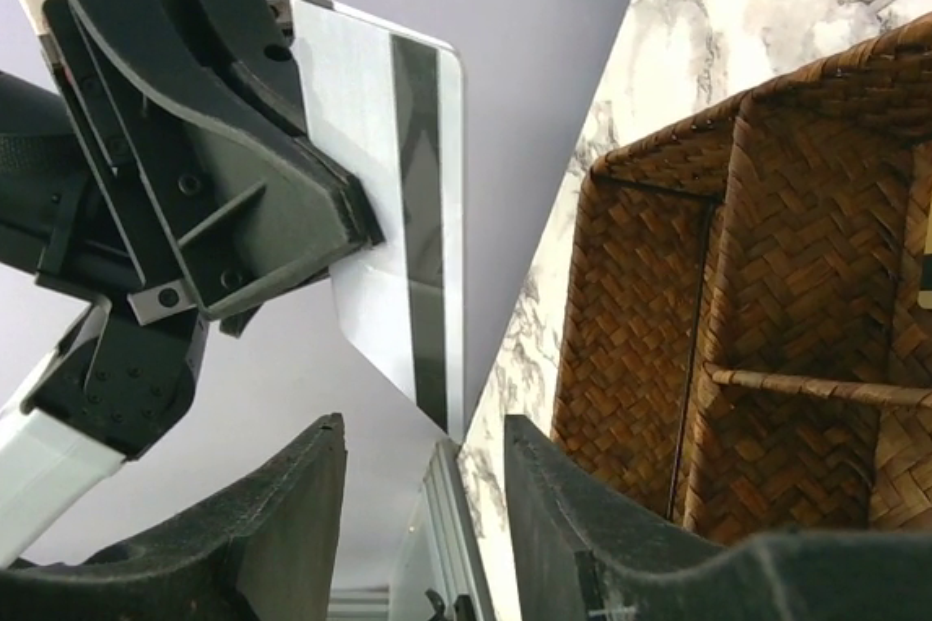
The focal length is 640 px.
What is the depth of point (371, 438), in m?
0.74
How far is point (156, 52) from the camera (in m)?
0.17
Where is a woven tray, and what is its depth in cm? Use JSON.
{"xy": [758, 377], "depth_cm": 19.0}
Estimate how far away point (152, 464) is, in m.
0.71
